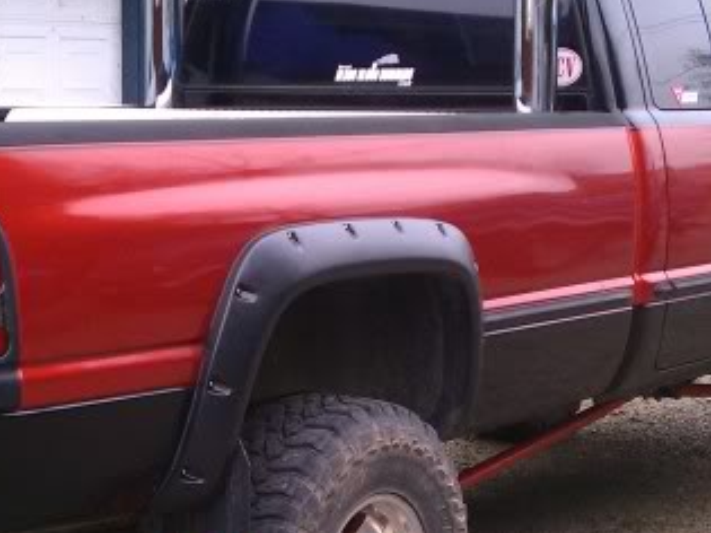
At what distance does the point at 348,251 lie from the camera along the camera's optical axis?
3988 millimetres

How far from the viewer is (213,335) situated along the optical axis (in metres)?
3.76

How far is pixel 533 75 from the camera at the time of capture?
5134mm

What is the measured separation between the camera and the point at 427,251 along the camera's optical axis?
4.22 m

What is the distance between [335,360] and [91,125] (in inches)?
45.9

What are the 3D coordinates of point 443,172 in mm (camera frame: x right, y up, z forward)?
(214, 227, 4416)

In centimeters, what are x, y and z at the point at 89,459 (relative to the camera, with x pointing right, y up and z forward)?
(-53, -39, 359)

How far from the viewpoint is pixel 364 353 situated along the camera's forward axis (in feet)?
14.9

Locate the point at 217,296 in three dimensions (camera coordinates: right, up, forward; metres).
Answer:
(-0.29, -0.06, 3.76)

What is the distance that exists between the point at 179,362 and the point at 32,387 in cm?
38

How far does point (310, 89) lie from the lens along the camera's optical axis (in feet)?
19.5

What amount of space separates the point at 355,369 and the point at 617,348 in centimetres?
96

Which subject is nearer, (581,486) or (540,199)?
(540,199)

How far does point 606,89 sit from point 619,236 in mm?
484

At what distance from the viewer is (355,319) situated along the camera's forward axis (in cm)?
448

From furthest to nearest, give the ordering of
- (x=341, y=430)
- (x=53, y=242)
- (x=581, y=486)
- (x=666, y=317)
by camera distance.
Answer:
1. (x=581, y=486)
2. (x=666, y=317)
3. (x=341, y=430)
4. (x=53, y=242)

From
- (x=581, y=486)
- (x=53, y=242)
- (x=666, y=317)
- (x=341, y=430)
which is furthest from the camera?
(x=581, y=486)

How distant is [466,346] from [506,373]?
0.96ft

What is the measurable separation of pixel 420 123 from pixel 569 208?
2.10 feet

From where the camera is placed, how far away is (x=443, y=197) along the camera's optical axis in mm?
4406

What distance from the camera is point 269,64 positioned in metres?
6.10

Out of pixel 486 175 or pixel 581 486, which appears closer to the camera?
pixel 486 175

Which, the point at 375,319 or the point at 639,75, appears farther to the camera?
the point at 639,75
